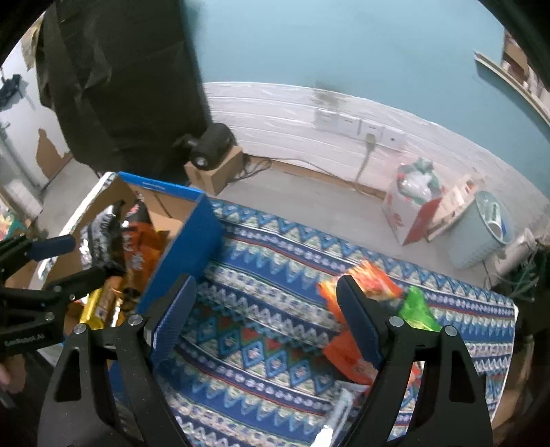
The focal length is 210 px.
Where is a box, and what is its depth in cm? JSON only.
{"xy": [212, 180], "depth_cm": 85.9}
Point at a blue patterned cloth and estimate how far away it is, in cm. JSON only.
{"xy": [247, 374], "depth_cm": 22.5}
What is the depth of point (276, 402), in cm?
20.5
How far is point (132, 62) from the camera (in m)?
0.427
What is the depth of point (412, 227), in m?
0.582
